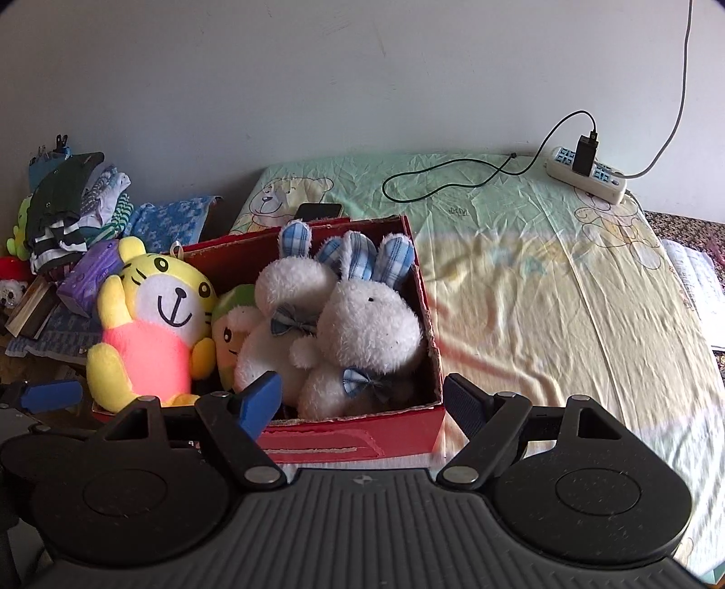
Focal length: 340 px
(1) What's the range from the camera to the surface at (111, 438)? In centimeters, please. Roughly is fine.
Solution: 6 cm
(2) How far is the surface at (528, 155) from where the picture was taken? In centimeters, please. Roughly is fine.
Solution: 60 cm
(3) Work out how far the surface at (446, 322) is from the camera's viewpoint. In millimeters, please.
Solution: 380 mm
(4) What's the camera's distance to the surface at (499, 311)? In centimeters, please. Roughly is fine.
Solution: 38 cm
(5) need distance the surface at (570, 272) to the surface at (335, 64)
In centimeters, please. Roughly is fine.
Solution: 52 cm
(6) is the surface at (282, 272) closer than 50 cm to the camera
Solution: yep
